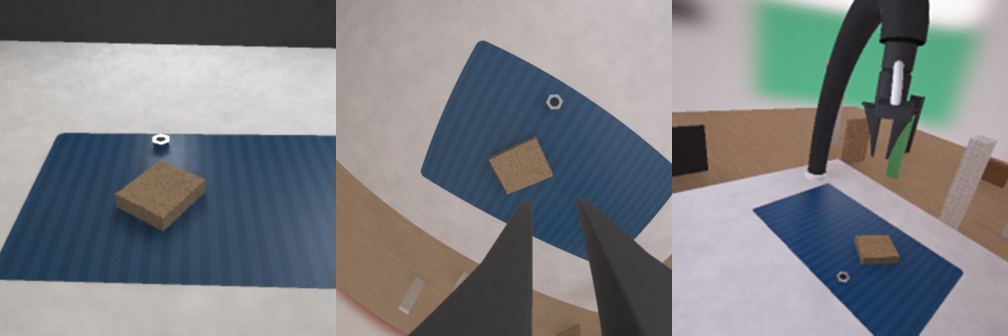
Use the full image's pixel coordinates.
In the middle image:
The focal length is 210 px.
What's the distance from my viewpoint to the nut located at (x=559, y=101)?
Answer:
Maybe 13.4 in.
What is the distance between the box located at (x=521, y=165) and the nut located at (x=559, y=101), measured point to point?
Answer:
About 5.3 in apart.
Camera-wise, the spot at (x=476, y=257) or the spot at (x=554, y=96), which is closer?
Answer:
The spot at (x=554, y=96) is nearer.
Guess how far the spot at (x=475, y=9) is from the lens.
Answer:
The camera is 12.4 in from the spot at (x=475, y=9).
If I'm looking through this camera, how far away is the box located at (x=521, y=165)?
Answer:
Close to 15.0 in.
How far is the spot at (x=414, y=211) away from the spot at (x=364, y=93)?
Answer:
Around 12.6 in.
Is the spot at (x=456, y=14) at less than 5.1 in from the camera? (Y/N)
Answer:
N
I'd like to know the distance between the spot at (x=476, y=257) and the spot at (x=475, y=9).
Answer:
Approximately 22.4 in.
